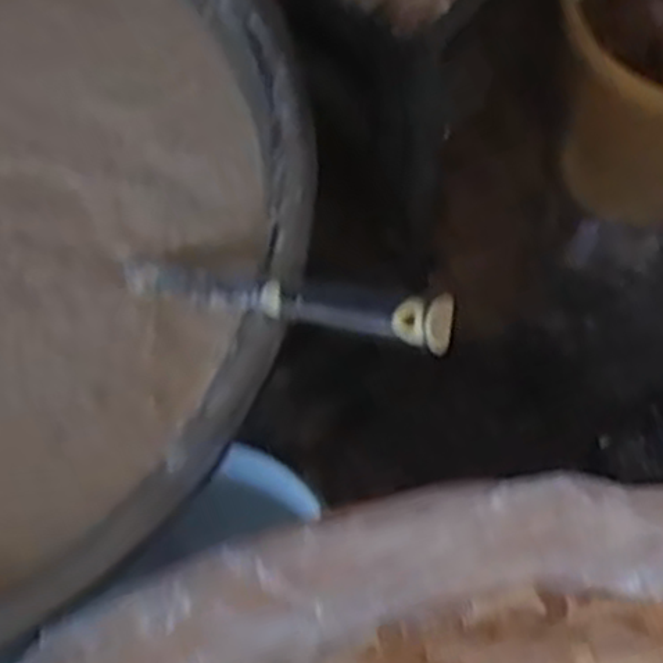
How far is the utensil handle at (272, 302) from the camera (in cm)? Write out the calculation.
Opposite edges: (126, 283), (454, 323)
Physical size ≈ 18.4 cm
Size in the image = √((454 - 126)² + (323 - 283)²) = 330 px
Focal length ≈ 960 px
Distance from the camera = focal length × physical size / size in the image = 960 × 18.4 / 330 = 53.5 cm
